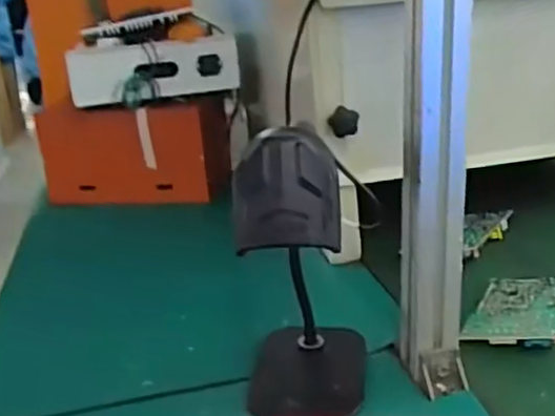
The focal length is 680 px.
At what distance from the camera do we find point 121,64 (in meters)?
1.040

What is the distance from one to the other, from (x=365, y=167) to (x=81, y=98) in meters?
0.470

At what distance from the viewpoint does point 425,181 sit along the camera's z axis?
0.550 m

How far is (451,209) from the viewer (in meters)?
0.561

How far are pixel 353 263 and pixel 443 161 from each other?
332mm

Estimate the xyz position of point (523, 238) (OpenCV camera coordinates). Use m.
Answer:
(0.309, 0.039, 0.852)

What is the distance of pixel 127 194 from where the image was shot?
1.146 meters

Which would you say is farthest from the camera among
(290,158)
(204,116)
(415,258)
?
(204,116)

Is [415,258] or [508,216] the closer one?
[415,258]

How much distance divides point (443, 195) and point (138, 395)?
35.9cm

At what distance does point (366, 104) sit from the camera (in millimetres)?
795

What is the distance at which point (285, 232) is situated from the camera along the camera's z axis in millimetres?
453

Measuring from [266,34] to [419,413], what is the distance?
662 millimetres

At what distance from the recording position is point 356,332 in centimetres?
68.4

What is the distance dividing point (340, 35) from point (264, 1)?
21.58 inches

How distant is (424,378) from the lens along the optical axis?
59.6cm

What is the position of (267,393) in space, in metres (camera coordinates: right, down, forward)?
(-0.009, 0.164, 0.605)

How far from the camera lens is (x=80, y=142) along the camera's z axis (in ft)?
3.679

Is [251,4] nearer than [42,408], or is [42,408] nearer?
[42,408]

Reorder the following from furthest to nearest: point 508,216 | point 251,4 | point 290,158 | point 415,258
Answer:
point 251,4 > point 508,216 > point 415,258 > point 290,158

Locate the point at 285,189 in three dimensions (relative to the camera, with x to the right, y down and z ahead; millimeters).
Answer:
(5, -12, 462)

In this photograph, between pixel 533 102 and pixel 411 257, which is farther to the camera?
pixel 533 102

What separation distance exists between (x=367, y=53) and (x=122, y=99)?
413 millimetres
